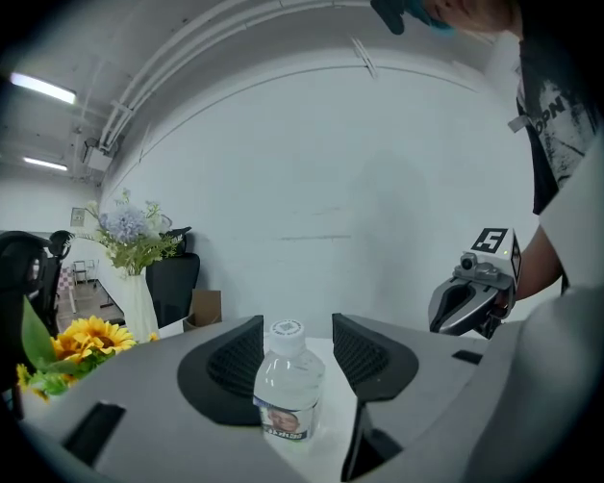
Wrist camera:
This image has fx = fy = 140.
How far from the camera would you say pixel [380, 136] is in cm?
53.8
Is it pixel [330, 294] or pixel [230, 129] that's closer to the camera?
pixel [330, 294]
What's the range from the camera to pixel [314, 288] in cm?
58.6
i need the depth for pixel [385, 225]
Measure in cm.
52.9
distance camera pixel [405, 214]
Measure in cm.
51.4
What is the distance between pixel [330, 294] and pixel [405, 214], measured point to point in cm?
45.1
